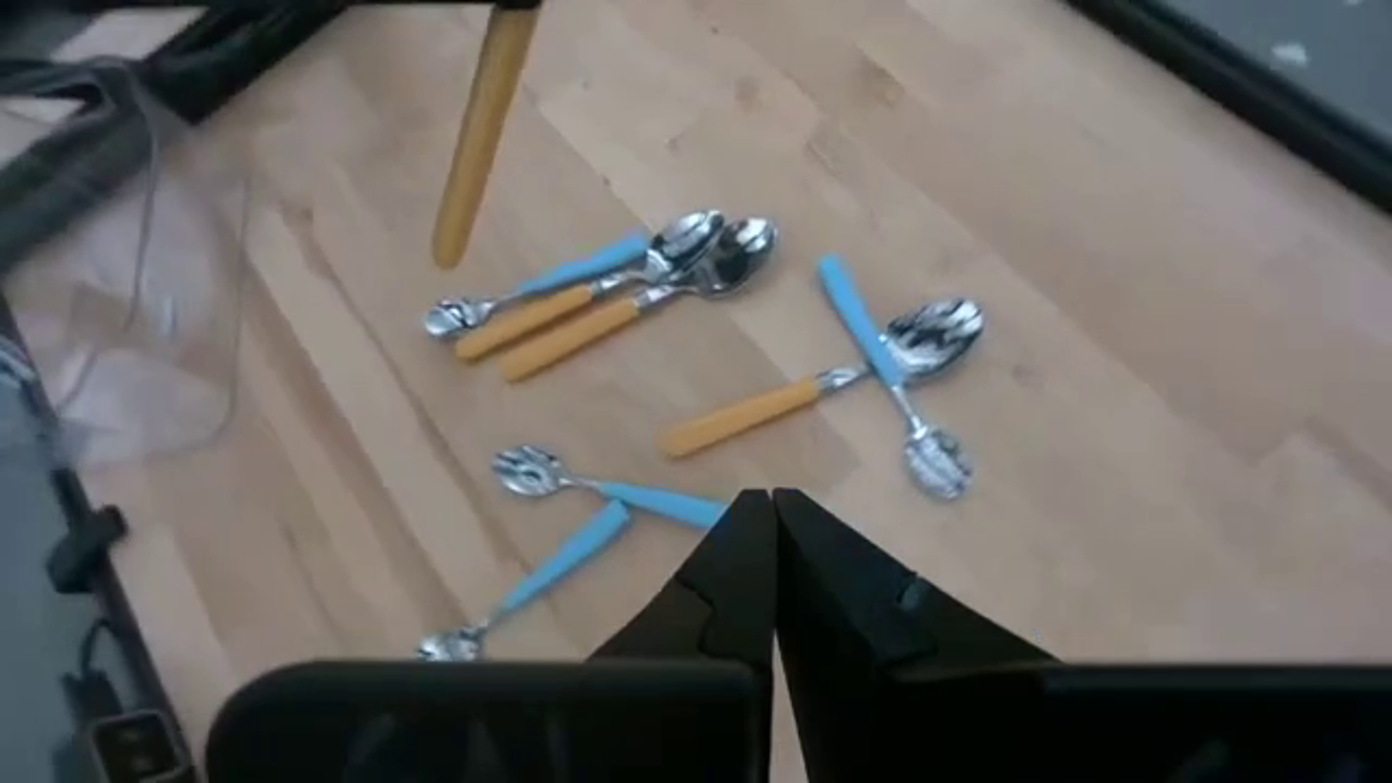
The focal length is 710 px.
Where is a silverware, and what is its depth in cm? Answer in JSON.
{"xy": [940, 466], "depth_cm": 36.9}
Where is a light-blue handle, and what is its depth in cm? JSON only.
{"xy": [838, 283], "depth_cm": 41.4}
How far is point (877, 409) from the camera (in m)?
0.398
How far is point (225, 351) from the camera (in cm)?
50.2
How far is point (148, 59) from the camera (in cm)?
55.0
